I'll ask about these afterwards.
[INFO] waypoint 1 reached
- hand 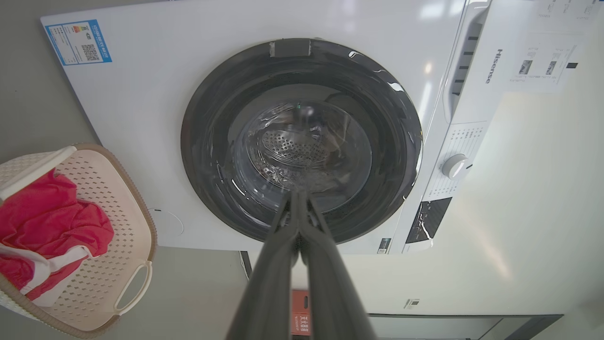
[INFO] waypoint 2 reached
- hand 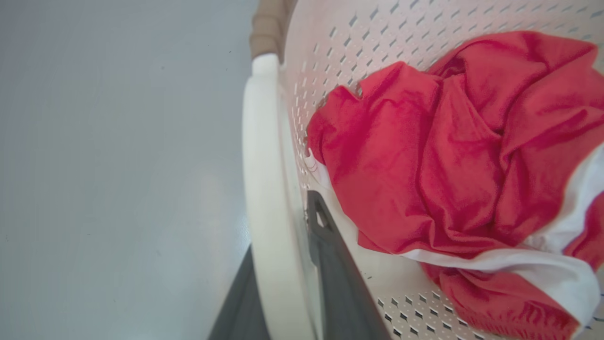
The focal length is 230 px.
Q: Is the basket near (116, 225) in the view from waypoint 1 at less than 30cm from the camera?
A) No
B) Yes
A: A
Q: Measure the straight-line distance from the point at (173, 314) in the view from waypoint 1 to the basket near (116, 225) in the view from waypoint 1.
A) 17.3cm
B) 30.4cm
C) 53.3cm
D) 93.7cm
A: C
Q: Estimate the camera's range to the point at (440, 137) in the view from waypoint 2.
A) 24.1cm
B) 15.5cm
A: B
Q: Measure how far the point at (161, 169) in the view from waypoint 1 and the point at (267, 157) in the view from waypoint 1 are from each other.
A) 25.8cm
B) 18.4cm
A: A
